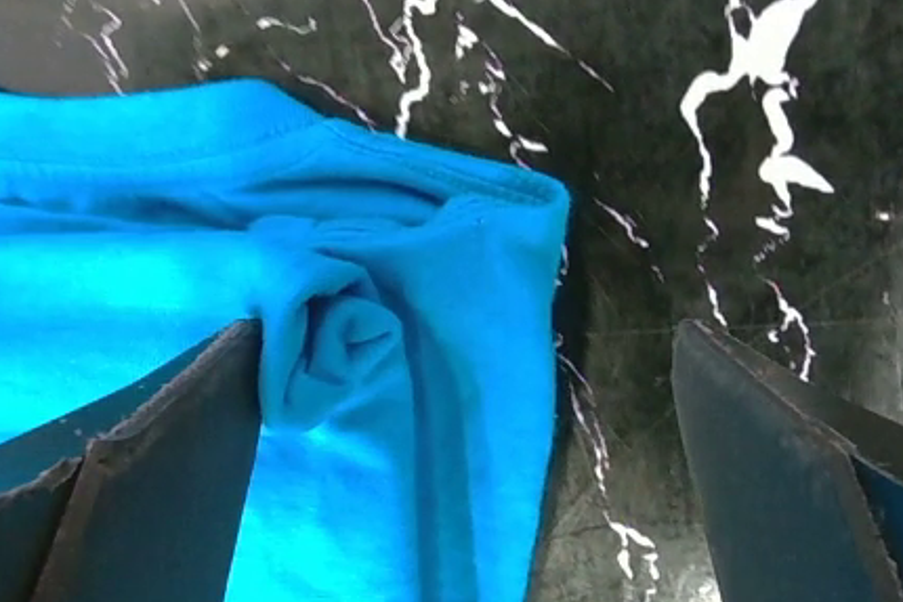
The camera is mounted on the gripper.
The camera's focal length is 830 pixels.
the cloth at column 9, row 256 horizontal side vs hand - left
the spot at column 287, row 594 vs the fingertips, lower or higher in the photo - lower
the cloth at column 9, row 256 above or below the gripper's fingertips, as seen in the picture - above
